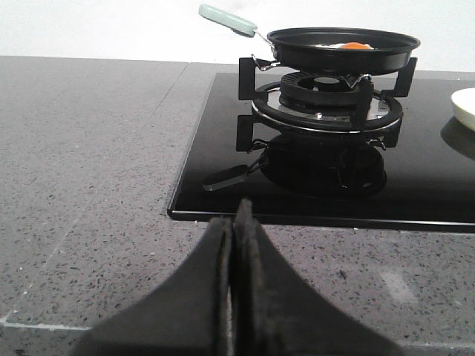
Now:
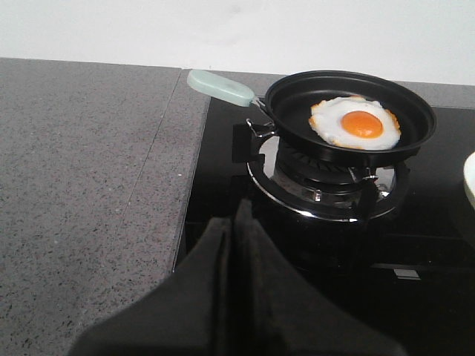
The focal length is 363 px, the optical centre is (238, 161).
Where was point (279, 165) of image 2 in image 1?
[281, 101]
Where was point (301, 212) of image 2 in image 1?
[304, 128]
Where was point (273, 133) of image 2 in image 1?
[276, 65]
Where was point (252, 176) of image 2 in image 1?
[257, 111]
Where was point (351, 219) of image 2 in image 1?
[351, 132]
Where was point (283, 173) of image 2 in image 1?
[286, 107]
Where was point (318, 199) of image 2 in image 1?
[319, 118]
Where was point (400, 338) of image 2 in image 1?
[403, 193]
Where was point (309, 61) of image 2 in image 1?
hidden
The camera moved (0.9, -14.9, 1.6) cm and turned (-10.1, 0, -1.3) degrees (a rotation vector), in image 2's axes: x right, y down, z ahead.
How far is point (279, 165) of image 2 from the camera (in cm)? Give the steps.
Same point in image 1: (281, 101)
Lens distortion: small
Without the rotation = (281, 101) rotated by (10.1, 0, 1.3) degrees = (285, 34)
Shift in y = 34 - 165 = -131 px
Pixels from centre = 34 - 161 = -127 px
Depth = (focal length · move down - pixels from centre · move ahead) / shift = (363 · (-14.9) - (-127) · 1.6) / (-131) = (-5408.7 - (-203.2)) / (-131) = -5205.5 / (-131) = 39.7 cm
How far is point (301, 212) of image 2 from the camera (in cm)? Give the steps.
Same point in image 1: (304, 128)
Lens distortion: small
Without the rotation = (304, 128) rotated by (10.1, 0, 1.3) degrees = (308, 63)
Shift in y = 63 - 212 = -149 px
Pixels from centre = 63 - 161 = -98 px
Depth = (focal length · move down - pixels from centre · move ahead) / shift = (363 · (-14.9) - (-98) · 1.6) / (-149) = (-5408.7 - (-156.8)) / (-149) = -5251.9 / (-149) = 35.2 cm
